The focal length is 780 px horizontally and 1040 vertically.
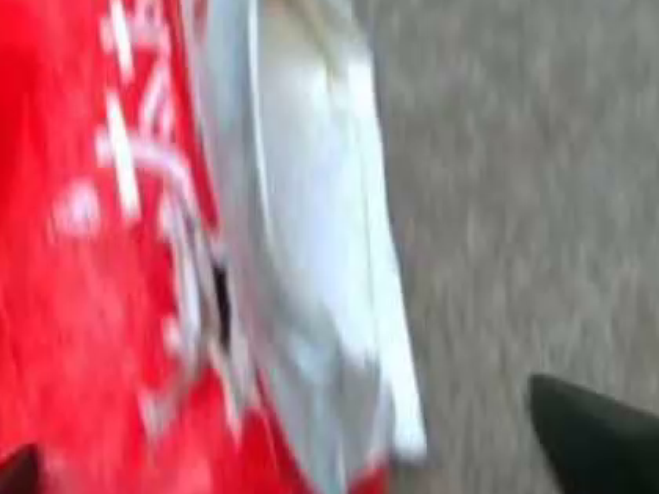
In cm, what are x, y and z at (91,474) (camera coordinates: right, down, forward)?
(-3.9, 2.8, 12.1)

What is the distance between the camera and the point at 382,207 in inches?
6.41

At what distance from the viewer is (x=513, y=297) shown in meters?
0.161

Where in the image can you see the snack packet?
(145, 333)

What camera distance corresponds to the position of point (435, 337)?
0.157 metres

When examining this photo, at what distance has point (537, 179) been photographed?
0.170m

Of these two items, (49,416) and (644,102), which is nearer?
(49,416)

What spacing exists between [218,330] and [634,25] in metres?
0.118

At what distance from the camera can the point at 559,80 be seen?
0.589 feet

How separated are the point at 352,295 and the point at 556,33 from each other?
6.9cm

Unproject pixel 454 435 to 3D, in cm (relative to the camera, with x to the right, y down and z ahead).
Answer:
(2.4, 2.8, 15.2)

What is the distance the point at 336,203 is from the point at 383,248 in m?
0.012

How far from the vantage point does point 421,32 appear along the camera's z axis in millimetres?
177

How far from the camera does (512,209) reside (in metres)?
0.167

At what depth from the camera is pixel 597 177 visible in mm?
173

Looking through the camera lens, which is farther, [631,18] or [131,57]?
[631,18]

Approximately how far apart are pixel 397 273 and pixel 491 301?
0.76 inches
